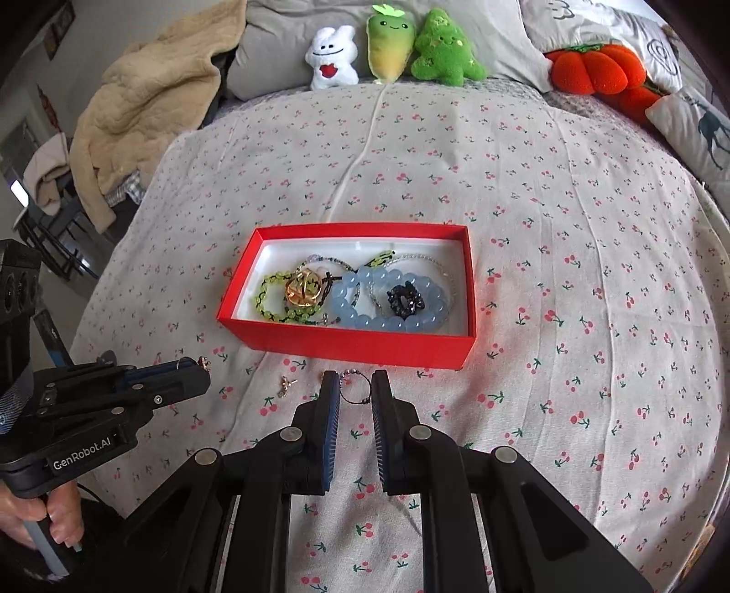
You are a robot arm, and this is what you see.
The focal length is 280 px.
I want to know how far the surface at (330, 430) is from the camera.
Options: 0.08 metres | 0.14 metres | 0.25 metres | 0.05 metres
0.08 metres
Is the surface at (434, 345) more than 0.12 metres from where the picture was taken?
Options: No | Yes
Yes
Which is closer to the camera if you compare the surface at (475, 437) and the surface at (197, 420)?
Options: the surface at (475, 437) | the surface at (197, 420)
the surface at (475, 437)
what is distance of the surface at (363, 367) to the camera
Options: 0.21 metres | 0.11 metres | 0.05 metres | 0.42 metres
0.21 metres
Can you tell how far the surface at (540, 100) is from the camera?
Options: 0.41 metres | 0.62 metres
0.41 metres
